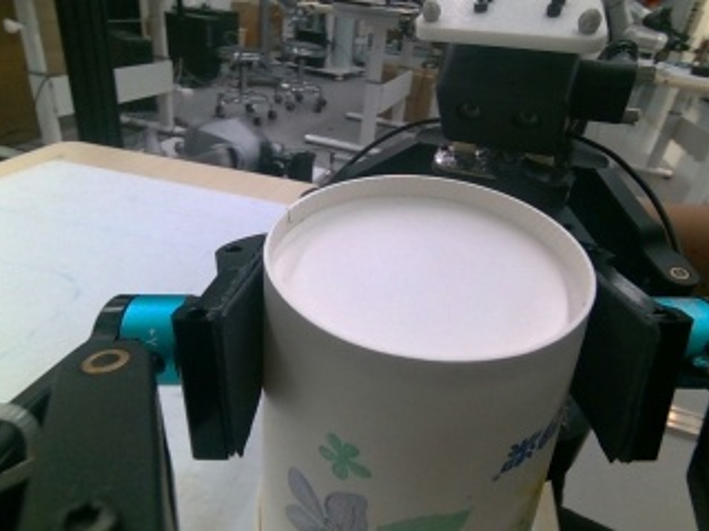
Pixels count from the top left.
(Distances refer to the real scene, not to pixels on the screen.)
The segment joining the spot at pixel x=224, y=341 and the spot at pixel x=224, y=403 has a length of 11 mm.
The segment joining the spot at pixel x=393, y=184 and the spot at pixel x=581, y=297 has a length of 46 mm.
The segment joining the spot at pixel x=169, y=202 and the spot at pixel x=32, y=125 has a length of 2410 mm.
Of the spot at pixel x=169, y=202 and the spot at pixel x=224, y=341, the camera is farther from the spot at pixel x=169, y=202.
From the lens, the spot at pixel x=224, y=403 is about 77 mm away.
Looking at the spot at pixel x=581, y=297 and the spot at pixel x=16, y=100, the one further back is the spot at pixel x=16, y=100.
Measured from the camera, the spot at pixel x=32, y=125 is 2354 mm away.
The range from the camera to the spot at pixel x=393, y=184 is 106 mm.
